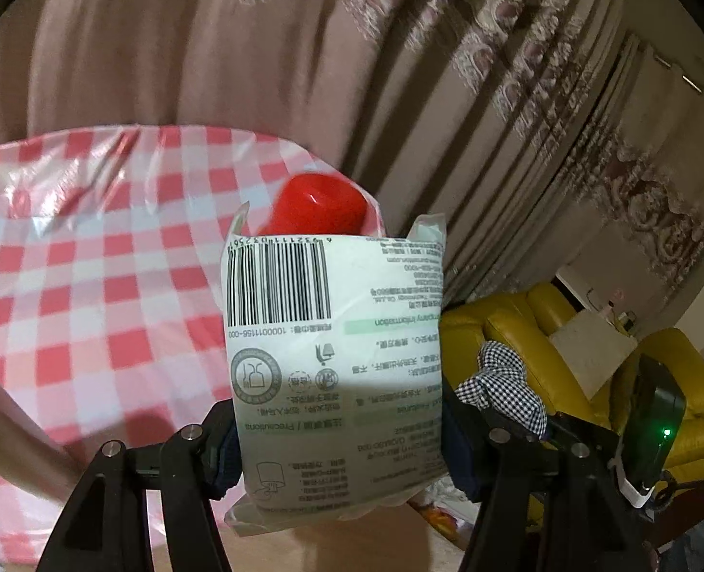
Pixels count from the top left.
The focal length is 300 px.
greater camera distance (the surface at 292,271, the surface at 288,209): surface at 288,209
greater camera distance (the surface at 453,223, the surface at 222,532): surface at 453,223
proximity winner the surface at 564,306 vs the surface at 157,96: surface at 157,96
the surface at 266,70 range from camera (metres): 0.453
